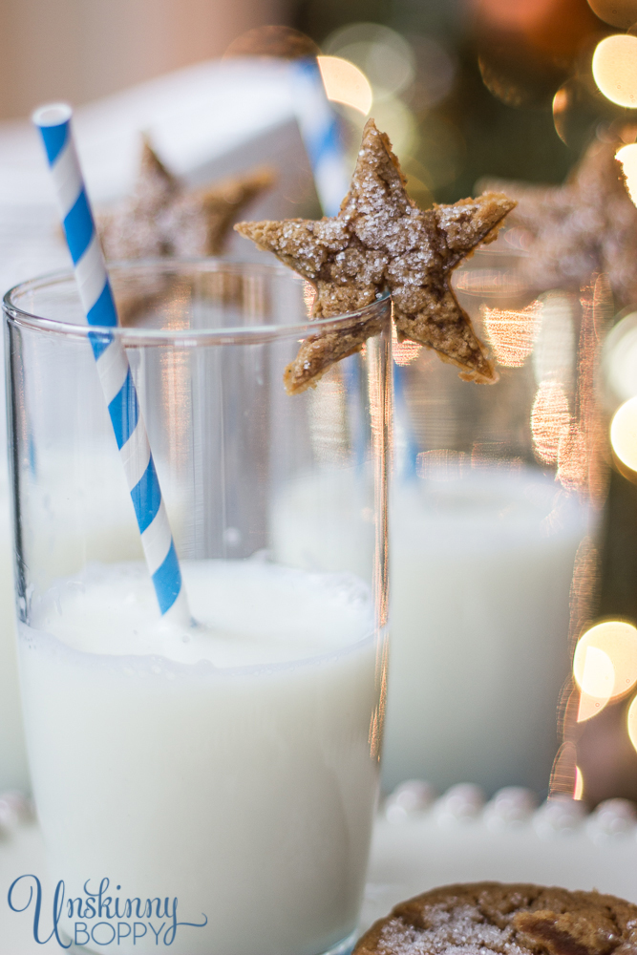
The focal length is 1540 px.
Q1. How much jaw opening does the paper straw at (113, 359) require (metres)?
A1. 0.005 m

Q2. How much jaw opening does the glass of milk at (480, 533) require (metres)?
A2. 0.075 m

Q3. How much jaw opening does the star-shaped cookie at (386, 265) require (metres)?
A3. 0.048 m

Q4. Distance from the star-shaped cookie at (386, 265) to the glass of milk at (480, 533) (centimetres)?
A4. 9.9 cm

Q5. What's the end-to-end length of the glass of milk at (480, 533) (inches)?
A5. 5.1 in

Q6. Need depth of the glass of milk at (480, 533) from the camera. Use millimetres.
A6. 368 mm

